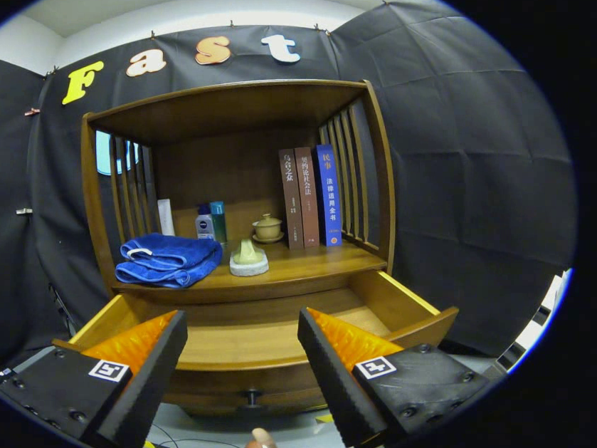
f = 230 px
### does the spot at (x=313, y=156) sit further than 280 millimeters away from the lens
yes

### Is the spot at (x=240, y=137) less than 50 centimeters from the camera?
no

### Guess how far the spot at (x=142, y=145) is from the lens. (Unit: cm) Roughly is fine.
54 centimeters

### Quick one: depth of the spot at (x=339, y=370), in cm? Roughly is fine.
8 centimeters

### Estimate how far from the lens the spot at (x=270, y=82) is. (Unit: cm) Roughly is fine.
32 centimeters

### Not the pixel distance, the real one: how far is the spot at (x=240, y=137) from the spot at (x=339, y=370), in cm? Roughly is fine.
70 centimeters

